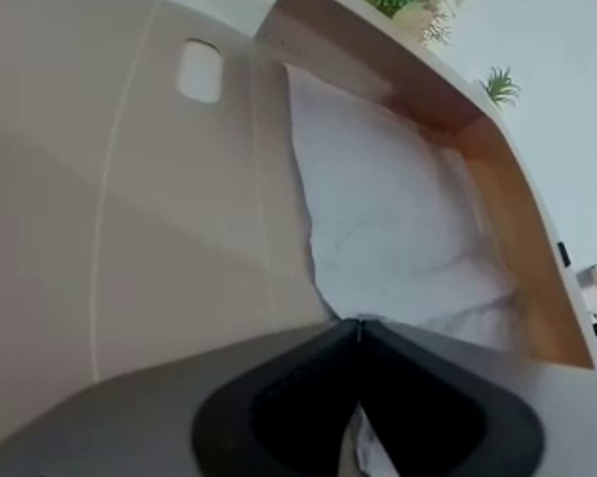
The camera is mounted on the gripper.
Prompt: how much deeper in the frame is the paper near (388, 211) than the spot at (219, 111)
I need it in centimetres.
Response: 3.0

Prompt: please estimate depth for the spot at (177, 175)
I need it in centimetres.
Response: 9.7

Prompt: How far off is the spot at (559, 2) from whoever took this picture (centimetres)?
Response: 20.2

